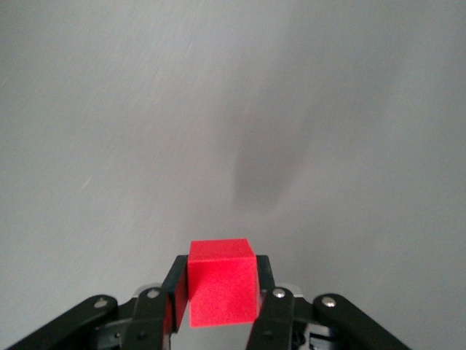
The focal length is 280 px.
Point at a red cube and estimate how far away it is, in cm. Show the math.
Position in the image: (222, 265)
Edge pixels: (220, 240), (225, 324)
Span in pixels = √((225 − 220)² + (324 − 240)²) = 84 px
True span ≈ 4.7 cm
Distance = focal length × true span / span in pixels = 280 × 4.7 / 84 = 15.7 cm
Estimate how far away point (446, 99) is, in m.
0.261
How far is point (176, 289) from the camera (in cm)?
12.7
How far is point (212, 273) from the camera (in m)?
0.144
